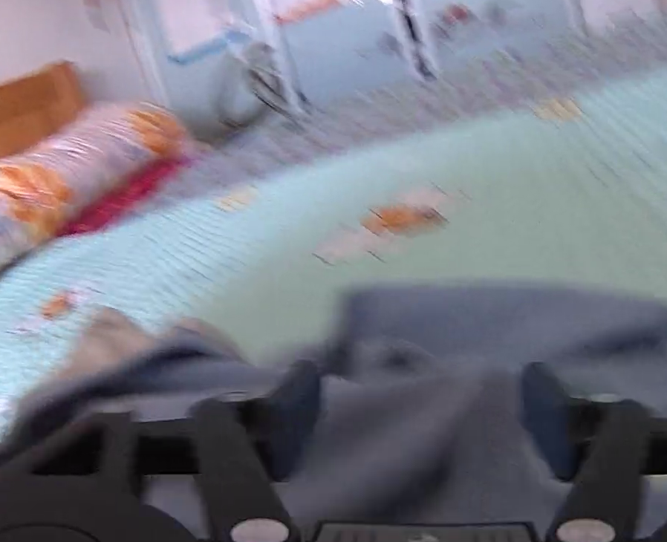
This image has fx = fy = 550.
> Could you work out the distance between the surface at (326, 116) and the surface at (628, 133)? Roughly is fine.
84 cm
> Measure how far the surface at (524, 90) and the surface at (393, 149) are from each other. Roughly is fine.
29 cm
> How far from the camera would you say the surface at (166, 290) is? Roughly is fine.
66 cm
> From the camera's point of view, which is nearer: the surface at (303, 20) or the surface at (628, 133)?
the surface at (628, 133)
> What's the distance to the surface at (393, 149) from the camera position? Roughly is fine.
84 cm
